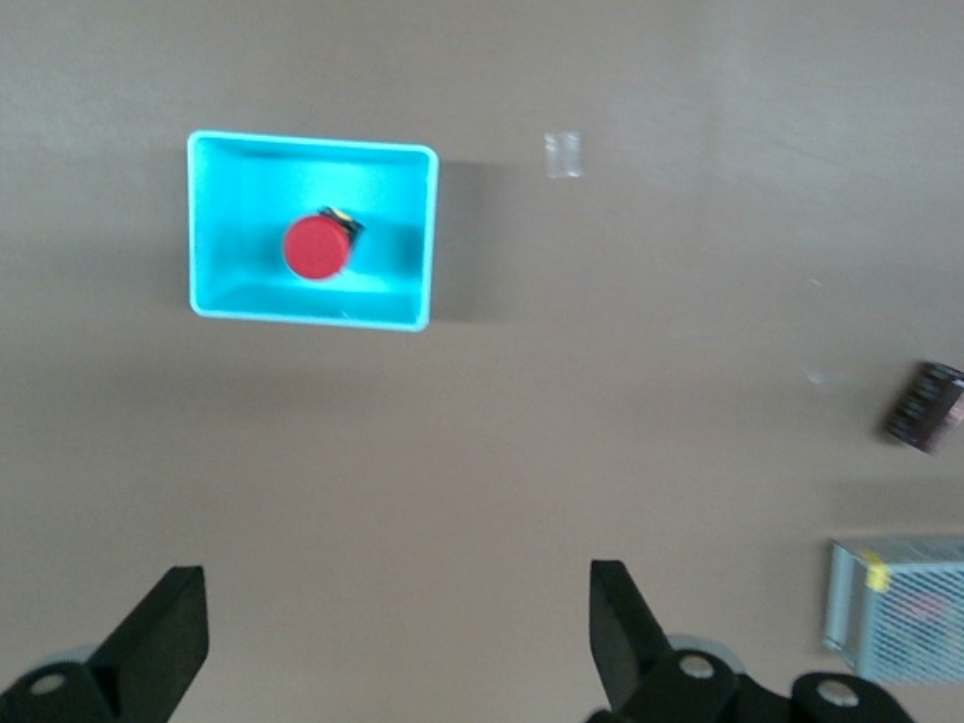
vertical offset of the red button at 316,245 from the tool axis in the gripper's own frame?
3.7 in up.
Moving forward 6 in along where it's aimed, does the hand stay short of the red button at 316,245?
Yes.
